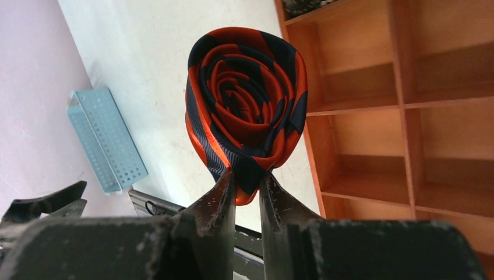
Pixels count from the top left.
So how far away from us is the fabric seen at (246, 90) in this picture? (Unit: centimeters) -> 14.5 cm
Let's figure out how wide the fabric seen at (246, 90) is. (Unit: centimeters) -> 6.3 cm
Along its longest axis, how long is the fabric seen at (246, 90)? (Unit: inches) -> 4.0 in
